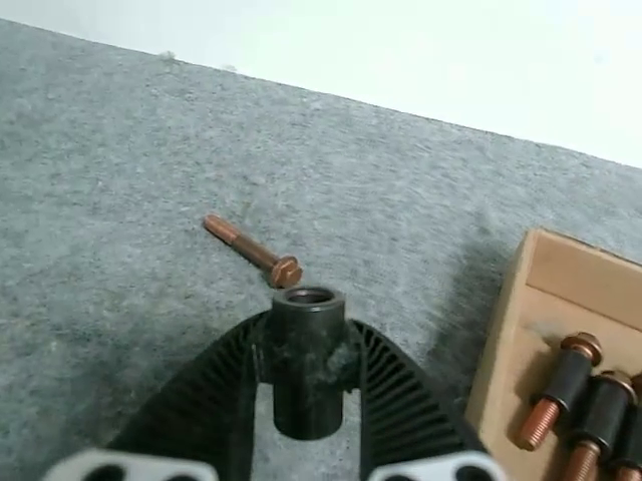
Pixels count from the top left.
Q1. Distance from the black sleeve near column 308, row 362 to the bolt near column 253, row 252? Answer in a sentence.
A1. From the bolt near column 253, row 252 to the black sleeve near column 308, row 362 it is 15.6 centimetres.

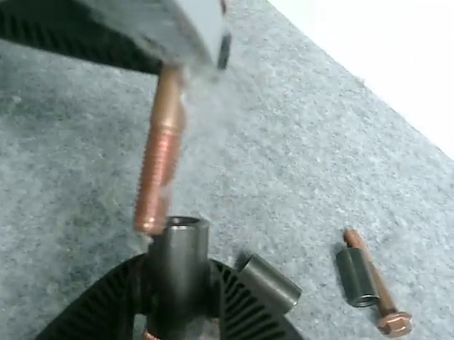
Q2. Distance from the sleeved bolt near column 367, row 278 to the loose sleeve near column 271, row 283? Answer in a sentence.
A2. From the loose sleeve near column 271, row 283 to the sleeved bolt near column 367, row 278 it is 6.5 centimetres.

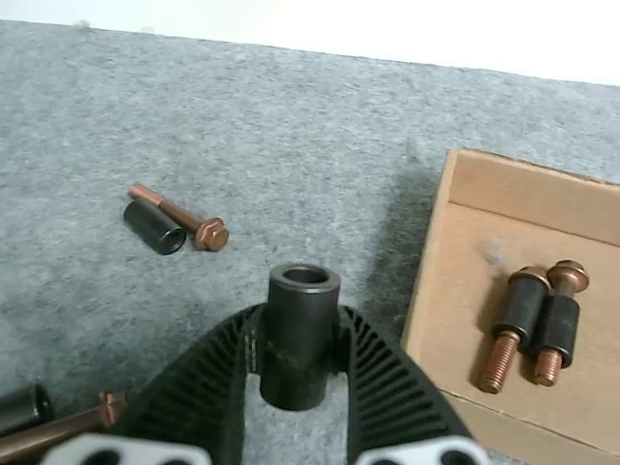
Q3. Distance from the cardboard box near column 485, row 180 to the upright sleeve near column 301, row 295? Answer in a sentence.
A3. From the upright sleeve near column 301, row 295 to the cardboard box near column 485, row 180 it is 18.9 centimetres.

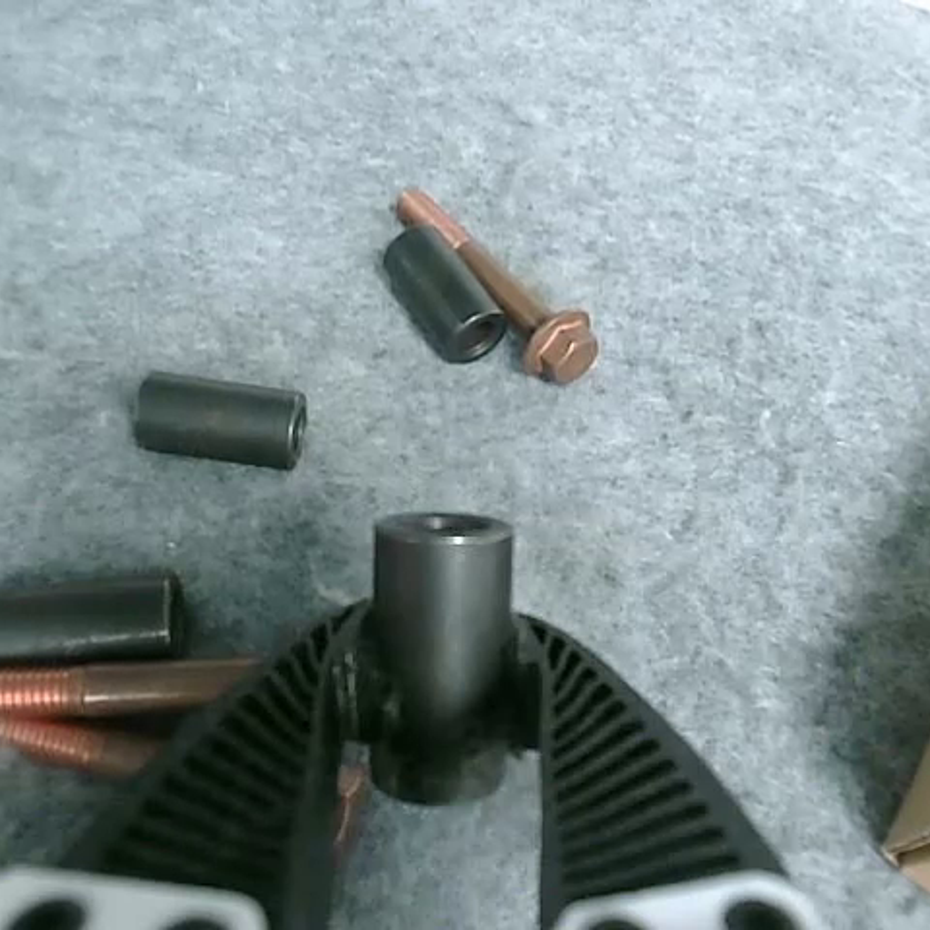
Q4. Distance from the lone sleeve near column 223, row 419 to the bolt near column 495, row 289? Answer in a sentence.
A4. From the bolt near column 495, row 289 to the lone sleeve near column 223, row 419 it is 7.6 centimetres.

